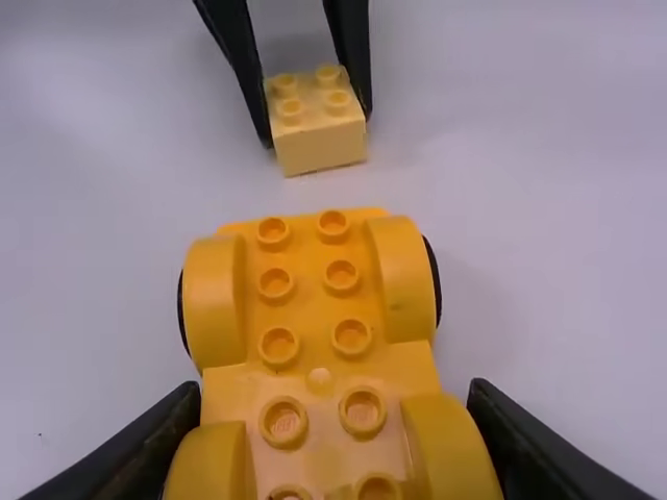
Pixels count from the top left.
**Question:** How much does the wrist need to advance for the fingertips to be even with the block located at (316, 115) in mm? Leave out the unit.
**Answer:** 77

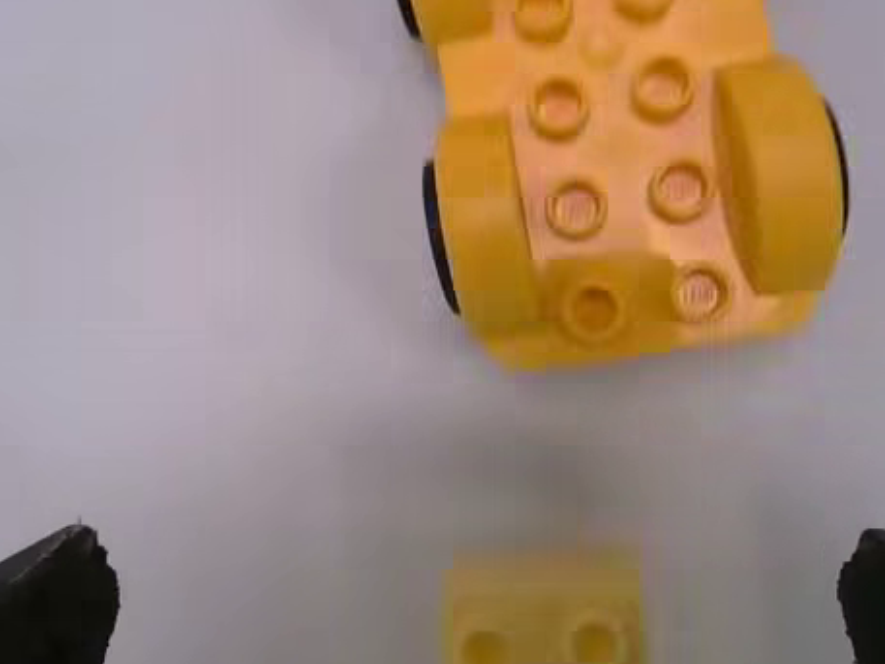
**Question:** How much does the wrist need to advance for the fingertips to be even with the small square yellow plastic block located at (545, 649) in mm? Leave out the unit.
**Answer:** 9

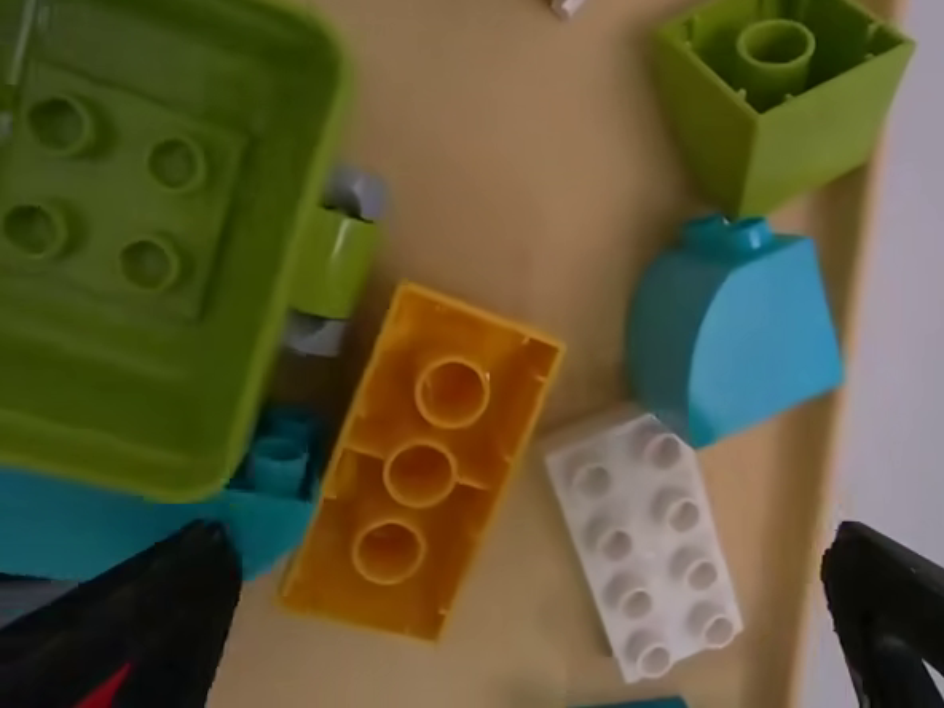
**Question:** How much does the wrist need to advance for the fingertips to be even with the orange block located at (458, 377) in mm? Leave out the unit.
**Answer:** 27

